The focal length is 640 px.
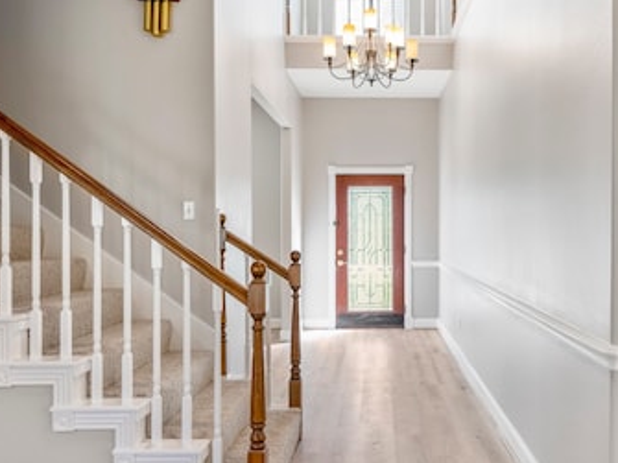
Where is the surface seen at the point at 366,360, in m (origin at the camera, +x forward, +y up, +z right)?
(6.42, -1.30, 0.59)

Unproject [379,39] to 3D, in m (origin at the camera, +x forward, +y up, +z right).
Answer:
(6.42, 1.91, 0.72)

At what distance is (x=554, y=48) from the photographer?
2829 millimetres

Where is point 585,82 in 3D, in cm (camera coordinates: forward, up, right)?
(237, 57, 106)

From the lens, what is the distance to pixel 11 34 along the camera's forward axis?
13.4 ft

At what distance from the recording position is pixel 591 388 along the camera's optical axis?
2.31 meters

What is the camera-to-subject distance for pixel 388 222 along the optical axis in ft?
28.4

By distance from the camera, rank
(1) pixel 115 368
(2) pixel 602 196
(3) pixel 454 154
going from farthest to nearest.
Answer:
1. (3) pixel 454 154
2. (1) pixel 115 368
3. (2) pixel 602 196

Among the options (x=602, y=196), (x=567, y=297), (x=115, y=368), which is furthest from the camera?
(x=115, y=368)

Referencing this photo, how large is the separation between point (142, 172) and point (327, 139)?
15.7ft

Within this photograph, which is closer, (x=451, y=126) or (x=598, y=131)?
(x=598, y=131)

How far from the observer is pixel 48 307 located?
3.29 meters

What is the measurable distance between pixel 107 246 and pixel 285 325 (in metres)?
4.34

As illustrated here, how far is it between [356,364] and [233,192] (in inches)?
104

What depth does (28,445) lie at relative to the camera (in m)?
2.86

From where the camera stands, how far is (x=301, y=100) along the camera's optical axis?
8524 millimetres

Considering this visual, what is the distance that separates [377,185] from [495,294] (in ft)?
15.2

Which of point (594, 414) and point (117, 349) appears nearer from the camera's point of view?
point (594, 414)

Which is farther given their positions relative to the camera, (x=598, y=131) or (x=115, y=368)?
(x=115, y=368)

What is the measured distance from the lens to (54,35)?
406cm

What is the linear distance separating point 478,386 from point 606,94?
10.7 feet

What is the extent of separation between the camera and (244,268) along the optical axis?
4664 mm

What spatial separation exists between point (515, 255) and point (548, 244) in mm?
714
